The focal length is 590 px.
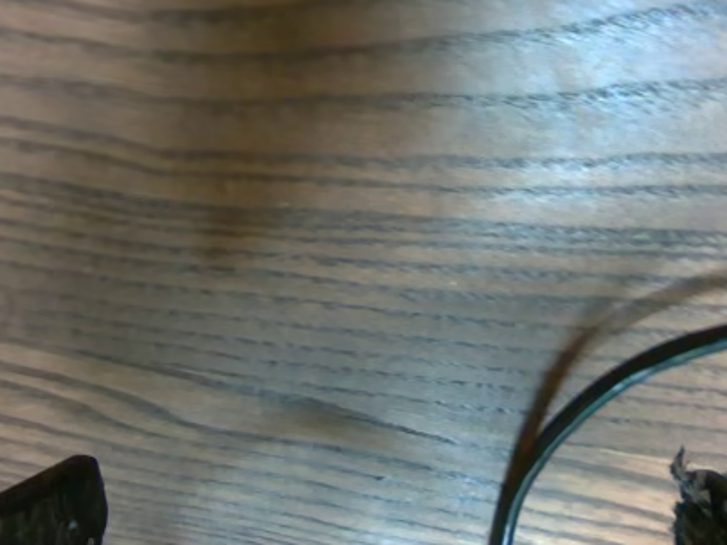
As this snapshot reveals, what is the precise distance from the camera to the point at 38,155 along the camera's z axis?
125mm

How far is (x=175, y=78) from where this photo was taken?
0.117m

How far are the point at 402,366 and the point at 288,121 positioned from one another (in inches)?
2.30

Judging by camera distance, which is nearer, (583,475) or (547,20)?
(547,20)

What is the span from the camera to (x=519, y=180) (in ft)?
0.384

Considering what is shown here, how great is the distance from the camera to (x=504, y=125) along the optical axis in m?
0.114

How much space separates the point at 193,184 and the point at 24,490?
2.56 inches

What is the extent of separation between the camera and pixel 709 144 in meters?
0.111

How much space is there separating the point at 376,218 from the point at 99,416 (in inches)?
3.31

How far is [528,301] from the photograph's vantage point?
125 millimetres

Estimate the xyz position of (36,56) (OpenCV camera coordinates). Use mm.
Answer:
(-63, -42, 118)

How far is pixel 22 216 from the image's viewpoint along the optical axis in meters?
0.129

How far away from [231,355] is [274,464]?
3.1 cm

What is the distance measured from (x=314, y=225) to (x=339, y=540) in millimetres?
84

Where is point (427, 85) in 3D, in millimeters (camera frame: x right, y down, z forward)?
(12, -36, 113)

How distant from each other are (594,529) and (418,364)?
0.066m

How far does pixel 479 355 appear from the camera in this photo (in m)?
0.130

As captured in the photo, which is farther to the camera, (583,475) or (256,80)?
(583,475)

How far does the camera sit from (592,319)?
0.125 m

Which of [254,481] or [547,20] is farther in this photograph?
[254,481]

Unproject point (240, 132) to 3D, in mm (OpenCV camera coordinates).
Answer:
(-24, -28, 119)
